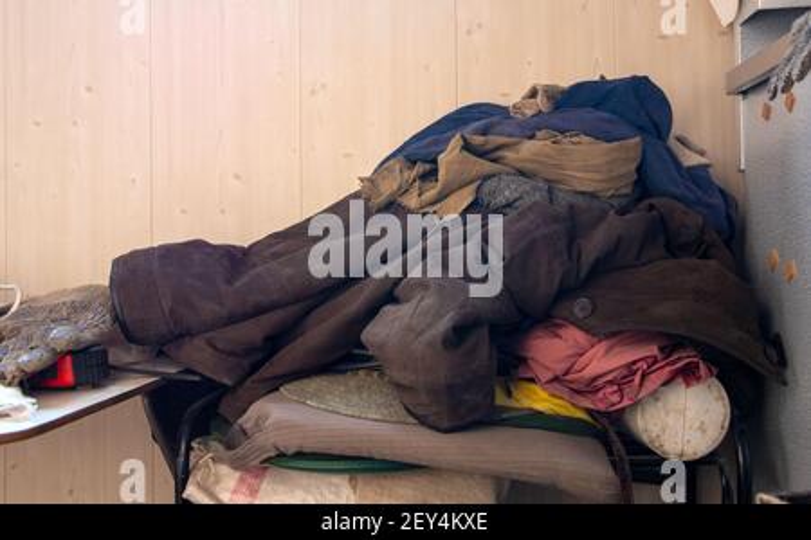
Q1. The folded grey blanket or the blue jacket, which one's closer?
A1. the folded grey blanket

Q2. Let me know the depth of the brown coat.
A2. about 1.53 m

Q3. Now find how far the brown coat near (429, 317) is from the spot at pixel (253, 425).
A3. about 0.34 m

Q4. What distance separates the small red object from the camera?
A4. about 1.67 m

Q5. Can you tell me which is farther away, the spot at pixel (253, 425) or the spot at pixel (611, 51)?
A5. the spot at pixel (611, 51)

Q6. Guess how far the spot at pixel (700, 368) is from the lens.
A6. about 1.58 m

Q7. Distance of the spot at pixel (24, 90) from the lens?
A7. about 2.24 m

